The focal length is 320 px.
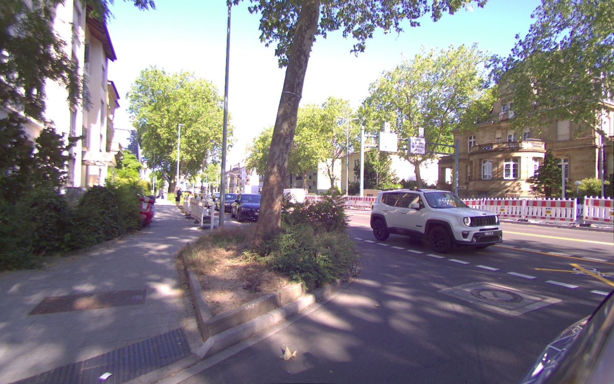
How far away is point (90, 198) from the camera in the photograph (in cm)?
775

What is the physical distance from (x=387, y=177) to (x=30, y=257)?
5136 cm

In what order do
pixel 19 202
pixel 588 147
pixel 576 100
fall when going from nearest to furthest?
pixel 19 202 < pixel 576 100 < pixel 588 147

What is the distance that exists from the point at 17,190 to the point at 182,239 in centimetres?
391

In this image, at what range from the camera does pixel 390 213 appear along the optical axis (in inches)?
408

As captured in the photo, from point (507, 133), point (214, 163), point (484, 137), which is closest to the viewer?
point (507, 133)

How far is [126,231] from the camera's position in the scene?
10.6 meters

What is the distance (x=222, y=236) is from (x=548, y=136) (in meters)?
40.4

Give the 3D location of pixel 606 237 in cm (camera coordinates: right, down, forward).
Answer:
(987, 154, 1032)

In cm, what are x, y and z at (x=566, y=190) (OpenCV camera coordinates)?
(2082, 17, 2506)

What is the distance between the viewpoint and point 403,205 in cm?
987

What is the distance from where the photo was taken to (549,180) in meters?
29.7

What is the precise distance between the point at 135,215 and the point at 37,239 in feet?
14.8

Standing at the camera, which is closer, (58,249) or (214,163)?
(58,249)

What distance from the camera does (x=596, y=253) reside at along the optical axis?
7892 mm

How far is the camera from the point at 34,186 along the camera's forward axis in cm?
674

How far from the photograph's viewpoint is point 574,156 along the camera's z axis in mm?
32932

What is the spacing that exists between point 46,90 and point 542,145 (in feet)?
139

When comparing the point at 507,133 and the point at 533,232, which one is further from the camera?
the point at 507,133

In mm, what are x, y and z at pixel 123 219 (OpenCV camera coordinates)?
(-5572, 936, 9878)

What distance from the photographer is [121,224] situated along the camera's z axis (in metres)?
9.69

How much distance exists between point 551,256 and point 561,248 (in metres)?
1.26

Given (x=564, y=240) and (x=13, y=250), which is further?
(x=564, y=240)
